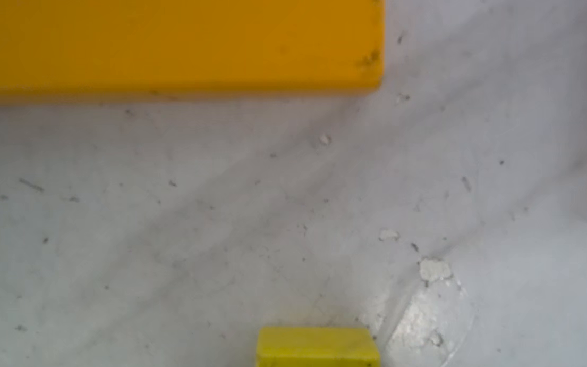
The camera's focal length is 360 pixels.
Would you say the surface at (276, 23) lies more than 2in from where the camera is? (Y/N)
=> Y
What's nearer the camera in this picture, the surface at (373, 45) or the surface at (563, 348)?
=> surface at (373, 45)
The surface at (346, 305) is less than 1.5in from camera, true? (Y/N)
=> N
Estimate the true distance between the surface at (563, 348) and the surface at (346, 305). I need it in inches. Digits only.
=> 2.4
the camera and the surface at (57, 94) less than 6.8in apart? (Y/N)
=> Y
